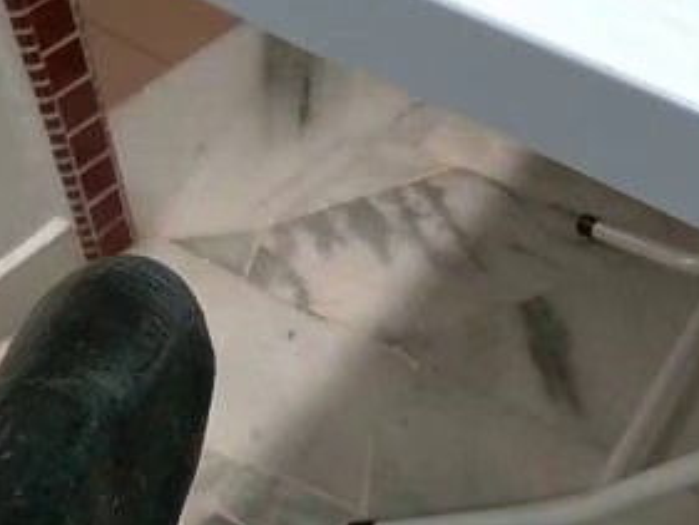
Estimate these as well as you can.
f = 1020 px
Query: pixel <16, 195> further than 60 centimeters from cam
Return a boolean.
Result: true
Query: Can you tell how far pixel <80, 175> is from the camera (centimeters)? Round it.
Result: Approximately 107 centimeters.
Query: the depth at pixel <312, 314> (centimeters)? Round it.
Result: Maybe 111 centimeters.
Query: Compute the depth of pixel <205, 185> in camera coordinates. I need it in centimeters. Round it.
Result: The camera is 125 centimeters from pixel <205, 185>.
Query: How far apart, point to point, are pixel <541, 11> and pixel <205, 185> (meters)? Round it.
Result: Looks like 0.98 meters.
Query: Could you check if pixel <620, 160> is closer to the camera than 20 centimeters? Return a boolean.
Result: false
